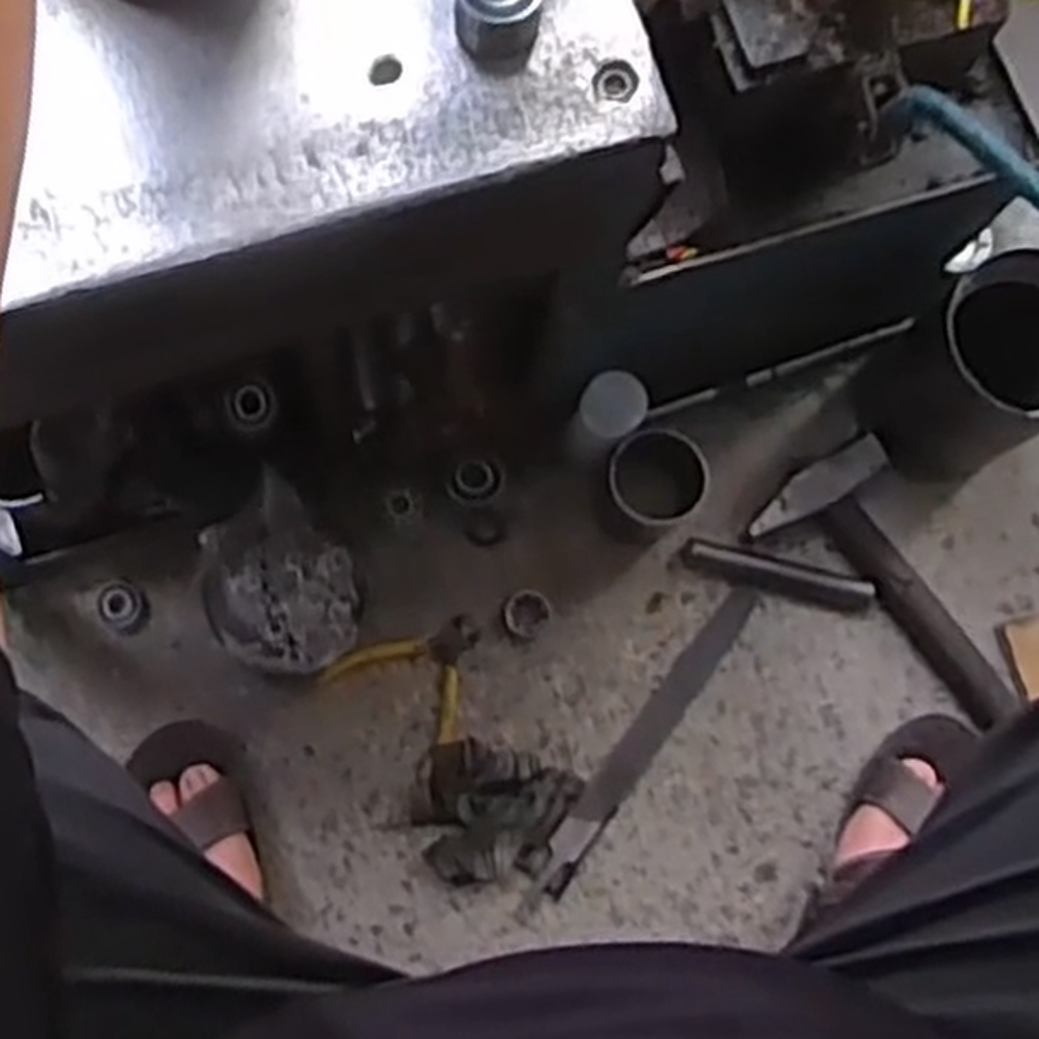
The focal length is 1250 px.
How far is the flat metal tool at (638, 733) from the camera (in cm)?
92.0
